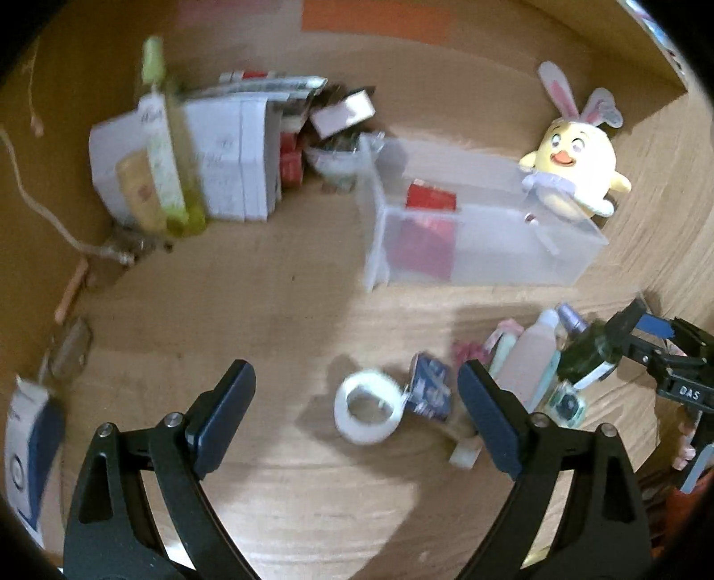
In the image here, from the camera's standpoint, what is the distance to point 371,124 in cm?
35.8

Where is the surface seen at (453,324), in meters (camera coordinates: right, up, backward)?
(0.078, -0.029, -0.208)

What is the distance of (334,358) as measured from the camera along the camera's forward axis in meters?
0.18

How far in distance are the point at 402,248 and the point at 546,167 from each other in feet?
1.15

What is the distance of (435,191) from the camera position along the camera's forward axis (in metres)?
0.29

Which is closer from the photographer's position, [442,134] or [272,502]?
[272,502]

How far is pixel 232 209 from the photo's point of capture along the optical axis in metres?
0.27

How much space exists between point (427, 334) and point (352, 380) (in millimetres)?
80

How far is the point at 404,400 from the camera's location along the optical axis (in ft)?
0.45

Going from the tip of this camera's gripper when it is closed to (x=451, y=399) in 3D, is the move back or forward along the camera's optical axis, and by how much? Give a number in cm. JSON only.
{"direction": "forward", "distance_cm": 2.3}

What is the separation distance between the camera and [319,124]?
284 millimetres

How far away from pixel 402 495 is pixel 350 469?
0.04 metres

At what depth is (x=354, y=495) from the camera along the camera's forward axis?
0.12m

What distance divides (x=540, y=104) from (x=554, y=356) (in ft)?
1.44

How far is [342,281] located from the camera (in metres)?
0.23

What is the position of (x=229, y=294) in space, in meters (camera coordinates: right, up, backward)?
(-0.106, -0.005, -0.211)

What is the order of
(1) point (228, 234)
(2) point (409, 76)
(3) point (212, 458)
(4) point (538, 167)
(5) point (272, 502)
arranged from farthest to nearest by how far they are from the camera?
(4) point (538, 167), (2) point (409, 76), (1) point (228, 234), (5) point (272, 502), (3) point (212, 458)

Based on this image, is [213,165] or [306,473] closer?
[306,473]

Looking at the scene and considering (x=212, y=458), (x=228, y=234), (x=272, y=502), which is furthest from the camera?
(x=228, y=234)

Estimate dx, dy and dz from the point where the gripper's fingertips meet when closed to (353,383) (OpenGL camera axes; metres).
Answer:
(-0.001, -0.017, -0.014)

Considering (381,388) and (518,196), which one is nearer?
(381,388)

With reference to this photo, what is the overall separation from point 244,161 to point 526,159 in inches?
18.41

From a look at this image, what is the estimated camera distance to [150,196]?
21.1 centimetres

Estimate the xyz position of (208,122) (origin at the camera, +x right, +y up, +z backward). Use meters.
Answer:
(-0.138, 0.155, -0.194)

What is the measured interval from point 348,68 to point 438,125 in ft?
0.55

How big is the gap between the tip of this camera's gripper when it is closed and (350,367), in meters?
0.05

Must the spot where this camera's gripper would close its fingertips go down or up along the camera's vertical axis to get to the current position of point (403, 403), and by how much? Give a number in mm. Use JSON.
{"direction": "down", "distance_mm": 28}
